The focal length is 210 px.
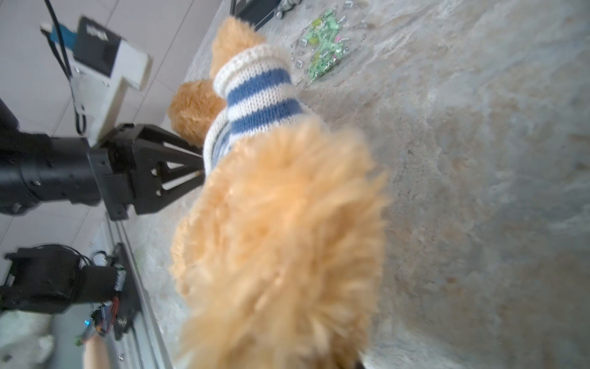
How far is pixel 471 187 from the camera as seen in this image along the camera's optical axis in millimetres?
147

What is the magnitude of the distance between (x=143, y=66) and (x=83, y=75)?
45 millimetres

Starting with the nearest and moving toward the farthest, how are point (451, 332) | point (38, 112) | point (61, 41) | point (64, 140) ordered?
point (451, 332) → point (61, 41) → point (64, 140) → point (38, 112)

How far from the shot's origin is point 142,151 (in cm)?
18.3

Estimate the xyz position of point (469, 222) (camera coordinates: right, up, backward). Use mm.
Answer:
(128, -15, -143)

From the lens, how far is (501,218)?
13.5 cm

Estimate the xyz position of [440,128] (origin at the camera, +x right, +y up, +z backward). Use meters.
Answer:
(0.128, 0.053, -0.169)

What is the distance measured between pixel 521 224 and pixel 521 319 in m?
0.05

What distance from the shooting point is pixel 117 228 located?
20.74 inches

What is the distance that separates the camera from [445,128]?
16.7 centimetres

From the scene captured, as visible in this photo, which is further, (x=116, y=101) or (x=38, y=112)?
(x=38, y=112)

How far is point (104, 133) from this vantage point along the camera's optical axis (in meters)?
0.19

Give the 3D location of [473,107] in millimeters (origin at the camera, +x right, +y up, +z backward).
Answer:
(147, 66, -160)

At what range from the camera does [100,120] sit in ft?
0.58

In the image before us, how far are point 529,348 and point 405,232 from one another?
0.08 meters

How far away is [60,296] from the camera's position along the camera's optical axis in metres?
0.32

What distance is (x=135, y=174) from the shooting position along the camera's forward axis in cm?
18.8

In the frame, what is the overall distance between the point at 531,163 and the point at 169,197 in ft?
0.94

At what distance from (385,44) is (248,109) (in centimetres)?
20.8

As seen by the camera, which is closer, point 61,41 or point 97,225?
point 61,41

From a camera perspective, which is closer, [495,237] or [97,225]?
[495,237]

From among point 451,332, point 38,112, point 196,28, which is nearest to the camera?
point 451,332

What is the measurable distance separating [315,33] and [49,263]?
0.51 metres
